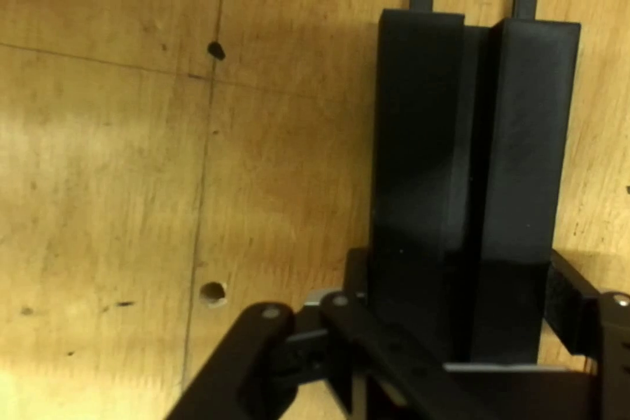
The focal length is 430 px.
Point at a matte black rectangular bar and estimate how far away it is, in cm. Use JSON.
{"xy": [533, 45], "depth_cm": 13.2}
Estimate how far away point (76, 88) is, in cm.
15.2
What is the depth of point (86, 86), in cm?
15.2
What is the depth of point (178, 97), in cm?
15.4
